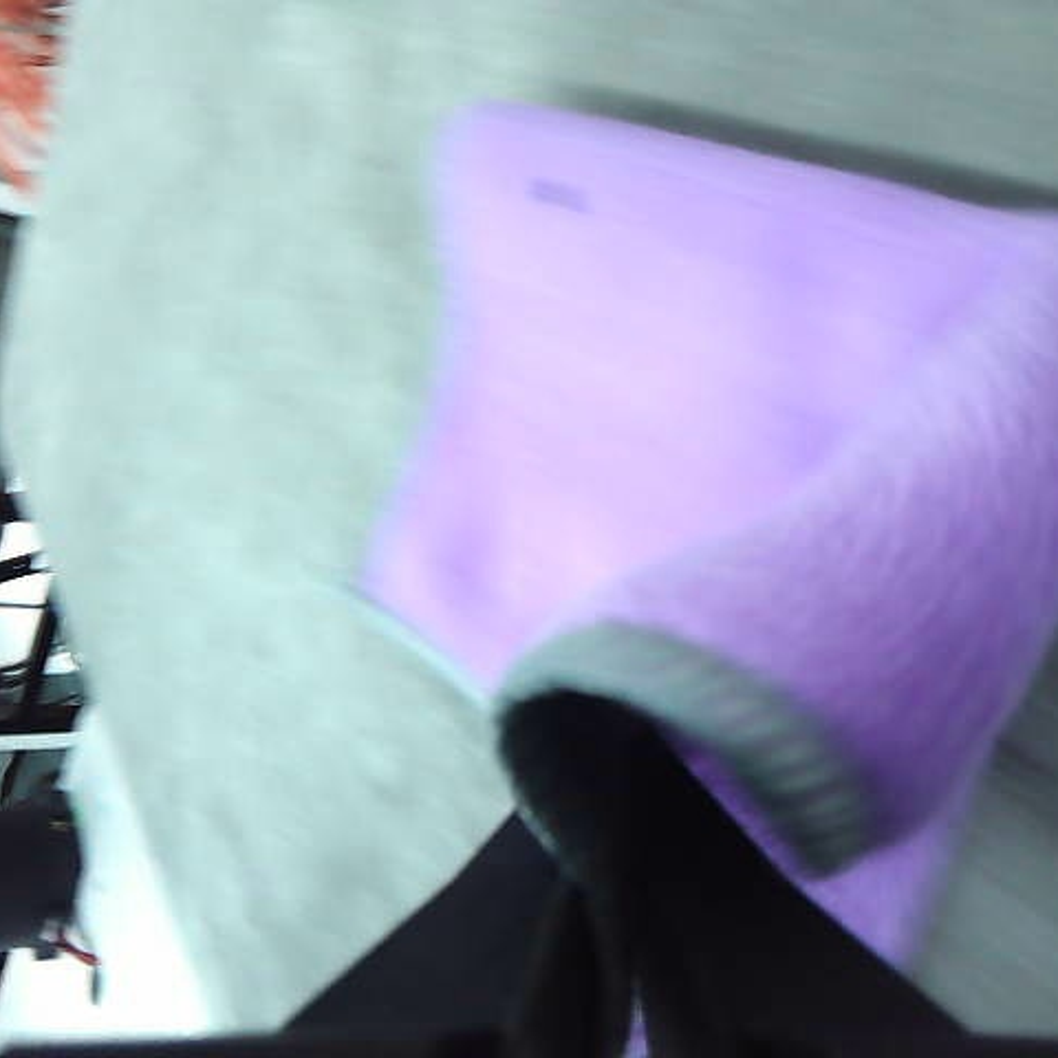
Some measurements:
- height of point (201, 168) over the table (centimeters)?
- 0 centimetres
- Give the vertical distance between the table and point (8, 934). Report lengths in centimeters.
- 3 centimetres
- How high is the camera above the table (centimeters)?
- 13 centimetres
